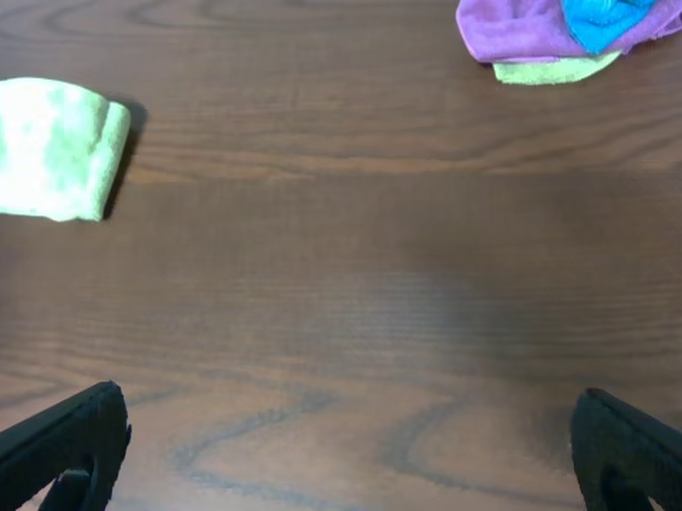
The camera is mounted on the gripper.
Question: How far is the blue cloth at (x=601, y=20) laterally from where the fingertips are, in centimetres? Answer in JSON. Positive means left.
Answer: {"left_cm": -20.0}

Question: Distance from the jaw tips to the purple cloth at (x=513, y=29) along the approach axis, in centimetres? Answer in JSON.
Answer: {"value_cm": 36.0}

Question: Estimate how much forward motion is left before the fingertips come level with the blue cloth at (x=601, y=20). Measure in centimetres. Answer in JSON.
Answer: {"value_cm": 33.2}

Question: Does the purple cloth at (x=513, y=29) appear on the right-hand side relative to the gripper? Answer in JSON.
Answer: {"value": true}

